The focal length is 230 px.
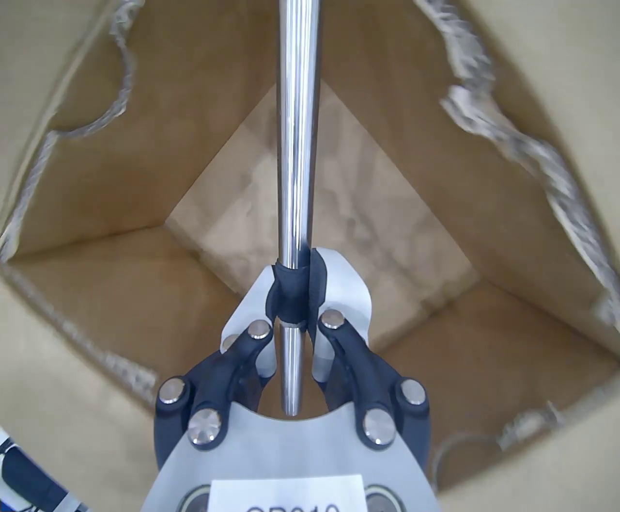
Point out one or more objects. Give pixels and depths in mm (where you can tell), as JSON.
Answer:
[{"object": "rod", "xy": [297, 121], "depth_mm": 85}, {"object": "box", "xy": [121, 184]}]

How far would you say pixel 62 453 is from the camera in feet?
0.47

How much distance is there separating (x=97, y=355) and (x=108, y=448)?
67mm

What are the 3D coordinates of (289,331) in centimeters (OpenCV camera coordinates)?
(-0.8, 4.3, 12.7)

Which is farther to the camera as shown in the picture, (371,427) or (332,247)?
(332,247)

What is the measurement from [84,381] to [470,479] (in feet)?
0.79

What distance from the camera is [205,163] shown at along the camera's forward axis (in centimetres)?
23.4

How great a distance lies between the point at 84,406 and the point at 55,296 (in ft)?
0.23

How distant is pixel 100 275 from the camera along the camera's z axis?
6.58 inches

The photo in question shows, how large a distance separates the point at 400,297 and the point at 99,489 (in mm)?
302

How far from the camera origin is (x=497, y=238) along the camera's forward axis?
0.537 feet

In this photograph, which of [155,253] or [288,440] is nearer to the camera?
[288,440]

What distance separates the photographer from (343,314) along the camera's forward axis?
91 mm

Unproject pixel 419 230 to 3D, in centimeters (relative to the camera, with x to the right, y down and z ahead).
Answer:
(12.1, -2.3, 24.4)

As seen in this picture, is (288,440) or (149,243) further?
(149,243)

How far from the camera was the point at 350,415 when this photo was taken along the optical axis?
62 mm

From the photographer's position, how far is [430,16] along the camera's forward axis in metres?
0.08

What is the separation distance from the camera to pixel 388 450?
5.6 centimetres
